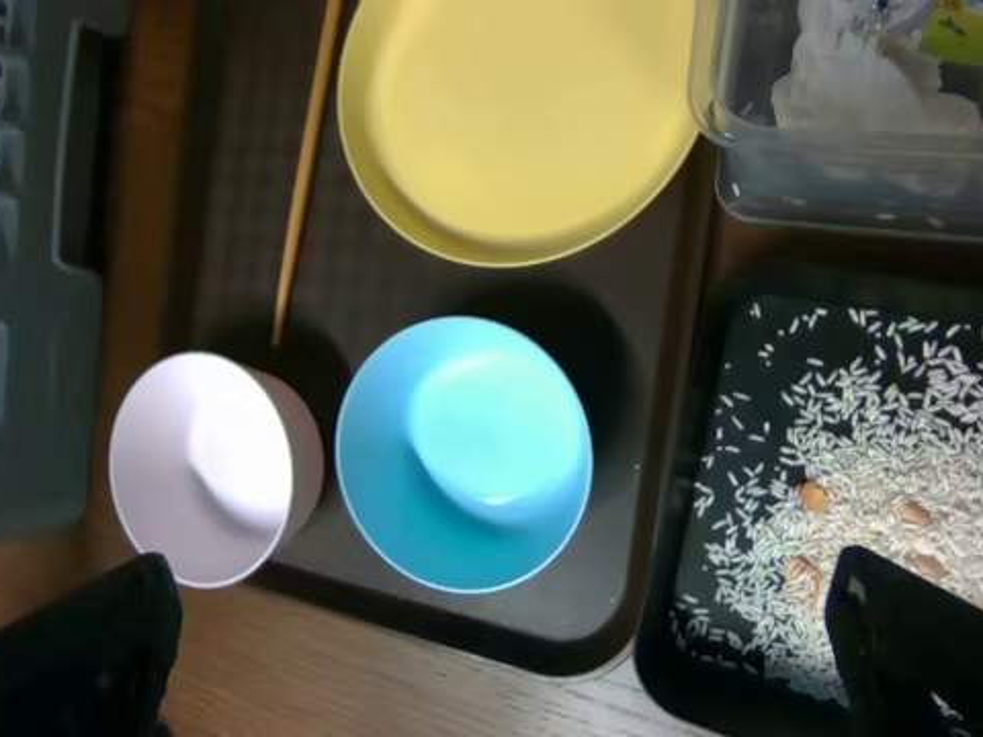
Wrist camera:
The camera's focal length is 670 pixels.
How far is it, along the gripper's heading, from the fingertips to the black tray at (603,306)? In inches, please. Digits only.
8.8
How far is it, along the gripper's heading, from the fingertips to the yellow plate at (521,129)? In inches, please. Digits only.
10.7
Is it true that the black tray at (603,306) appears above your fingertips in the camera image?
yes
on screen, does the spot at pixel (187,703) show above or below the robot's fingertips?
below
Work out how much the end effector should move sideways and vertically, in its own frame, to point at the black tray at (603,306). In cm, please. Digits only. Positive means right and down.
5.1, 3.3
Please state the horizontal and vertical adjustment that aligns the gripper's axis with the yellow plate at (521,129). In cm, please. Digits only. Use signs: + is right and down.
1.4, -4.1
